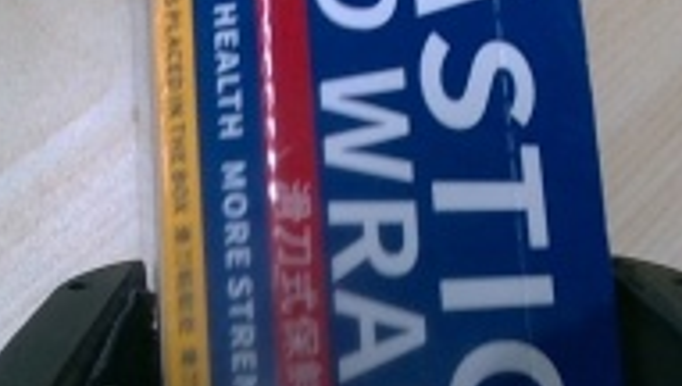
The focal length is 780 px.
* **estimated depth of the spot at pixel (208,262):** 8 centimetres
* **depth at the box at (419,101):** 8 centimetres
